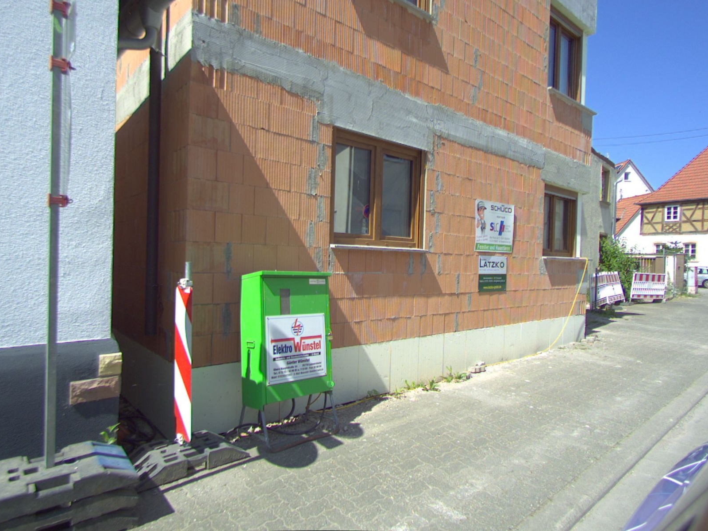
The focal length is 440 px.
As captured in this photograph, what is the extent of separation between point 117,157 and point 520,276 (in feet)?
19.5

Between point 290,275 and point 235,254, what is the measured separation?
0.60 m

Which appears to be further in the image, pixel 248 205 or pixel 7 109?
pixel 248 205

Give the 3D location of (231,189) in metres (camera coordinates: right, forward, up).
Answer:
(-1.06, 3.74, 0.64)

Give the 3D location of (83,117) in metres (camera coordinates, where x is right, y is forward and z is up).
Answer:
(-1.66, 2.58, 0.87)

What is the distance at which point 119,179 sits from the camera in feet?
9.97

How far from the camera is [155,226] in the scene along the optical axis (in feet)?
12.2

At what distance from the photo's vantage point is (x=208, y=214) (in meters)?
3.61

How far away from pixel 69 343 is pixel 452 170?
6781mm

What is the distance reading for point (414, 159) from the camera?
540 cm

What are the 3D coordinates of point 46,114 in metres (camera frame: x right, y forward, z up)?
(-1.79, 2.44, 0.85)

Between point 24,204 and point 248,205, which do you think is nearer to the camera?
point 248,205

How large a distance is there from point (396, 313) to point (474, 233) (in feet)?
5.98

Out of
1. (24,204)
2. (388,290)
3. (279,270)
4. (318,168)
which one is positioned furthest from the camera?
(24,204)

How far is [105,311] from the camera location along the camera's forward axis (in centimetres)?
286

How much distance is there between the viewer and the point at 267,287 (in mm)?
3361

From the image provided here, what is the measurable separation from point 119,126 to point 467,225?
4454 millimetres

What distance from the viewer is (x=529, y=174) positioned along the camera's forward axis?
7.13 meters

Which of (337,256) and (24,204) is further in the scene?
(24,204)

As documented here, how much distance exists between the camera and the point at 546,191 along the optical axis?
7928 millimetres

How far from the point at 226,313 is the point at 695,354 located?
7747mm

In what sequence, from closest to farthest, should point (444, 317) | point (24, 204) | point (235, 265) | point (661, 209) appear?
point (235, 265), point (444, 317), point (24, 204), point (661, 209)

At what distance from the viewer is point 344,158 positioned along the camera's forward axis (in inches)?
187
